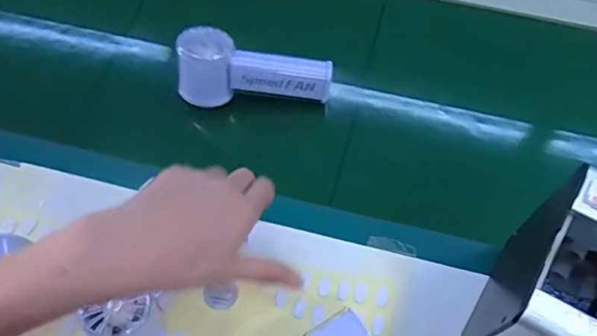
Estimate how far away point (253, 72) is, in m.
0.487
